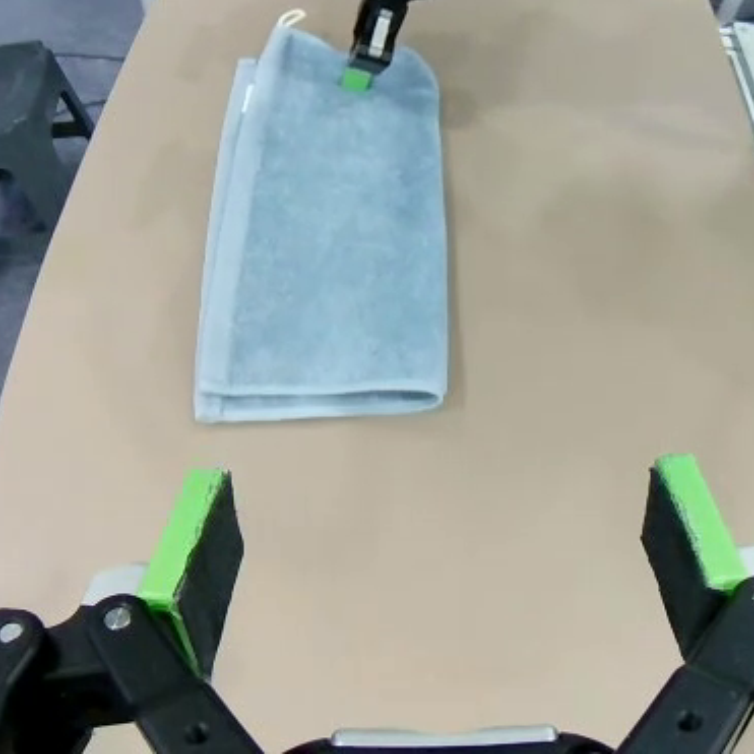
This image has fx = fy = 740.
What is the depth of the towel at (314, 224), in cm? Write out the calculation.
Real size ≈ 17.8 cm
Opposite edges: (210, 224), (444, 224)
Size in the image = 444 - 210 = 234 px
Distance = focal length × real size / size in the image = 740 × 17.8 / 234 = 56.3 cm
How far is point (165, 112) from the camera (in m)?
0.605
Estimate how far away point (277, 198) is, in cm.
56.0
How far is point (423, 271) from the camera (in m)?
0.536
